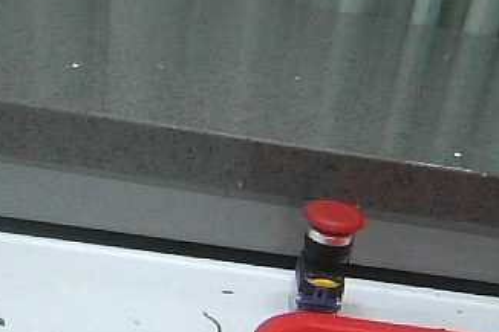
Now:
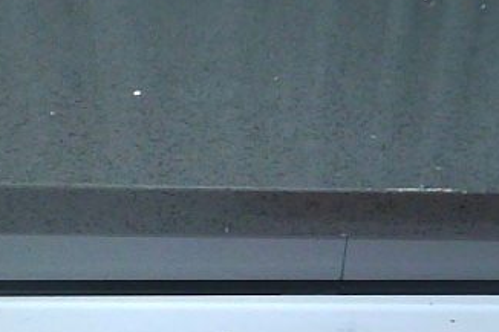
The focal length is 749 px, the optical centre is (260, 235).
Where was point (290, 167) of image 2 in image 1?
[310, 134]
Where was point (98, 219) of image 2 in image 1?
[111, 155]
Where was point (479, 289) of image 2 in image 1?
[486, 291]
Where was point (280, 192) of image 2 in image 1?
[301, 149]
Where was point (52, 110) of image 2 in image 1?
[75, 65]
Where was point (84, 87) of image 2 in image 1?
[108, 56]
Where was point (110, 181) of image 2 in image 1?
[130, 116]
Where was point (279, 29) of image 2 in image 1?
[300, 50]
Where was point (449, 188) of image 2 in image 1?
[469, 170]
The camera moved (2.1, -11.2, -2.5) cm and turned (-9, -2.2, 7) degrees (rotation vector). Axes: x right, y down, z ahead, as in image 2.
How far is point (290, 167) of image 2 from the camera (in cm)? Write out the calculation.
Same point in image 1: (310, 134)
Lens distortion: small
With the camera's turn undone = (310, 134) rotated by (9, 2.2, -7) degrees = (321, 3)
Parallax in y = 3 - 167 = -164 px
Pixels from centre = 3 - 235 = -232 px
Depth = (focal length · move down - pixels from centre · move ahead) / parallax = (749 · (-11.2) - (-232) · (-2.5)) / (-164) = (-8388.8 - 580) / (-164) = -8968.8 / (-164) = 54.7 cm
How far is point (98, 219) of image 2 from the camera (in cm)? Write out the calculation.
Same point in image 1: (111, 155)
Lens distortion: small
With the camera's turn undone = (111, 155) rotated by (9, 2.2, -7) degrees = (121, 52)
Parallax in y = 52 - 219 = -167 px
Pixels from centre = 52 - 235 = -183 px
Depth = (focal length · move down - pixels from centre · move ahead) / parallax = (749 · (-11.2) - (-183) · (-2.5)) / (-167) = (-8388.8 - 457.5) / (-167) = -8846.3 / (-167) = 53.0 cm
